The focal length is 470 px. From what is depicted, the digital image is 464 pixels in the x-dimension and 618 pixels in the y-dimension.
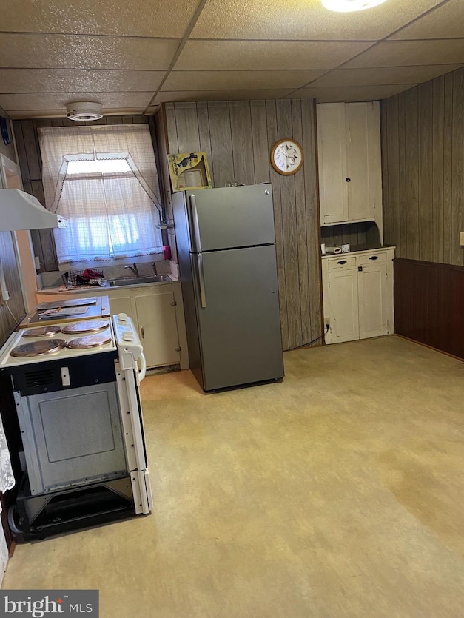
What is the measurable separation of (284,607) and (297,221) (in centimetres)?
325

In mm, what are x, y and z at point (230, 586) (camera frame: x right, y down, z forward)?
(-6, 1077, 1814)

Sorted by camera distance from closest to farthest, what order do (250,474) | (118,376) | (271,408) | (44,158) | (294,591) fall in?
(294,591)
(118,376)
(250,474)
(271,408)
(44,158)

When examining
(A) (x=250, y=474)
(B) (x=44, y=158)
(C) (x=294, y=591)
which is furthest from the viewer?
(B) (x=44, y=158)

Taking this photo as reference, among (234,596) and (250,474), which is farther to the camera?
(250,474)

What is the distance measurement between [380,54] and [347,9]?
1.08 metres

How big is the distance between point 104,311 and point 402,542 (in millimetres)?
2035

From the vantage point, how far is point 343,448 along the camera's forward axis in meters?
2.73

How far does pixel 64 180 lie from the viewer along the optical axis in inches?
164

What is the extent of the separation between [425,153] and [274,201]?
1357mm

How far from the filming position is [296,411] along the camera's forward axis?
3259 mm

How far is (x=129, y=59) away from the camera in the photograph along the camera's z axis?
2608 mm

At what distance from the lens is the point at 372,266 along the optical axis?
15.2 ft

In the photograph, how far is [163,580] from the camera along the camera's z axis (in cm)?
187

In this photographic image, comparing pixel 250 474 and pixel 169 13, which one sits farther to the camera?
pixel 250 474

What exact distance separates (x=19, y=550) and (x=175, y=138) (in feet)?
10.1

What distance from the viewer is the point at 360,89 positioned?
3.91m

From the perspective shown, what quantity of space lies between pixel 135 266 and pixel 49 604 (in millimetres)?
3147

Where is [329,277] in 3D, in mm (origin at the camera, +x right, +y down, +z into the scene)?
(947, -302, 4520)

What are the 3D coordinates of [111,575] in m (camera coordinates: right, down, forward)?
(-0.50, 1.09, 1.92)

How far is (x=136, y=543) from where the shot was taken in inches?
82.9

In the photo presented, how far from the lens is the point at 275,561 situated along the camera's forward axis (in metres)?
1.92

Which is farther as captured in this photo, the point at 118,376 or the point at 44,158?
the point at 44,158
